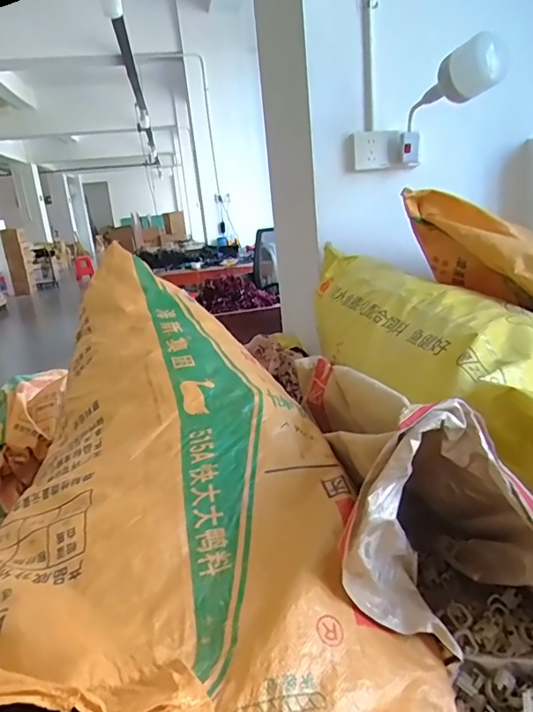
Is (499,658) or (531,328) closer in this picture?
(499,658)

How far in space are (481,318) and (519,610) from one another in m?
0.418

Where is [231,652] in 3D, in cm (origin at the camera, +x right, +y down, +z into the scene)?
(-3.2, 27.4, 45.9)

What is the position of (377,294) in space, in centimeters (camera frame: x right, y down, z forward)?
(22.7, -12.6, 101.6)

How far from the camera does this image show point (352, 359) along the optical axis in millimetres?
963

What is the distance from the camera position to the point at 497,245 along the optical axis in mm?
913

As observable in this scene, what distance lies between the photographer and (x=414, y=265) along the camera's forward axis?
1.368m

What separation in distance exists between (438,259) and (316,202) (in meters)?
0.386

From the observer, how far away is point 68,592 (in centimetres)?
54.0

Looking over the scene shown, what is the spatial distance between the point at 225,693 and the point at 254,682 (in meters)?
0.026

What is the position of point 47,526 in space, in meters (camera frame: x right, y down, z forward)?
(-0.273, 0.211, 0.617)

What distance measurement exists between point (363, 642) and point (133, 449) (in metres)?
0.379

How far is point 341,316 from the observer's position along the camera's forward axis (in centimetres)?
107.3

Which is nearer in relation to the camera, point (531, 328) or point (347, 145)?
point (531, 328)

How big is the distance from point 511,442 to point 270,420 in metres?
0.312

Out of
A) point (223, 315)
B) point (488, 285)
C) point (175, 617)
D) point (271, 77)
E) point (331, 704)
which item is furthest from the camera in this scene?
point (223, 315)

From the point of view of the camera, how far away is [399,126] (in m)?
1.271

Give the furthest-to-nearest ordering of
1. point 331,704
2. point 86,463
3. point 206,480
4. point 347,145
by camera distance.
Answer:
1. point 347,145
2. point 86,463
3. point 206,480
4. point 331,704

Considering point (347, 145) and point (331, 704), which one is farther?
point (347, 145)

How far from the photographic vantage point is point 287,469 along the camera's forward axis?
2.185ft

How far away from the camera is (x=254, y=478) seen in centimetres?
64.7

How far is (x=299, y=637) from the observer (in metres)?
0.445

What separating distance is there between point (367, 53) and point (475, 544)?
3.721 ft
